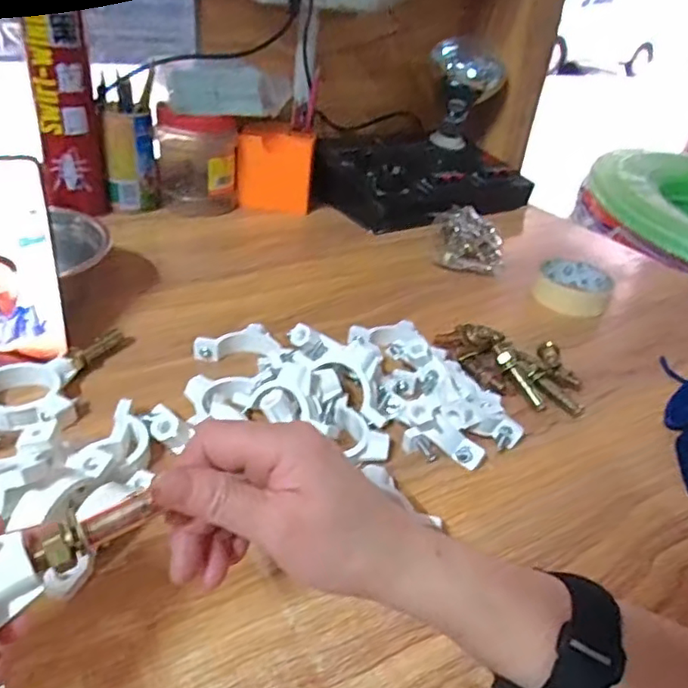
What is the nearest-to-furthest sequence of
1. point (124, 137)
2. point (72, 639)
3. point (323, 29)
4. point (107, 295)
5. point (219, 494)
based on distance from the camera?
point (219, 494)
point (72, 639)
point (107, 295)
point (124, 137)
point (323, 29)

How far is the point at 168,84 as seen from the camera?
688mm

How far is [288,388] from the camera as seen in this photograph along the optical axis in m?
0.420

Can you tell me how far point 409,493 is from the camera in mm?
406

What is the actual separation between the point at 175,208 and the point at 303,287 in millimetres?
245

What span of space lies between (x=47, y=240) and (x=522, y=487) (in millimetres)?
398

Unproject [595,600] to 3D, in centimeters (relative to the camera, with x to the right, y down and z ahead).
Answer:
(11.1, 11.3, 26.1)

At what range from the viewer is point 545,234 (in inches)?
37.19

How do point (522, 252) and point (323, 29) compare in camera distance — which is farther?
point (522, 252)

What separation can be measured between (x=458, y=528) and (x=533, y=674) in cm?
14.0

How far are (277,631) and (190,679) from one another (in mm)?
48

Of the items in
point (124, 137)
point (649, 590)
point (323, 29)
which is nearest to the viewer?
point (649, 590)

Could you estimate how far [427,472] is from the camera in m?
0.419

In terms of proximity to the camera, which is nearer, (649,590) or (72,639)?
(72,639)

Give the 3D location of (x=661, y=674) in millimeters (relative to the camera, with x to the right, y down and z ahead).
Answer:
(130, 135, 242)

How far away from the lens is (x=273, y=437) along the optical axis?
0.238 metres

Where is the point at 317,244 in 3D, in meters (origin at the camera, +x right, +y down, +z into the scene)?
(-0.033, -0.126, 0.750)

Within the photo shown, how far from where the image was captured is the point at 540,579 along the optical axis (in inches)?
10.25

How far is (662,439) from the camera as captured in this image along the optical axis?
48.0cm

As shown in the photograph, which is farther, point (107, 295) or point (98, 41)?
point (98, 41)

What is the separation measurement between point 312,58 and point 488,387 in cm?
58.5

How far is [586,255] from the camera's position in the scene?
0.902m

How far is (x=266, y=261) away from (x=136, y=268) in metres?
0.149
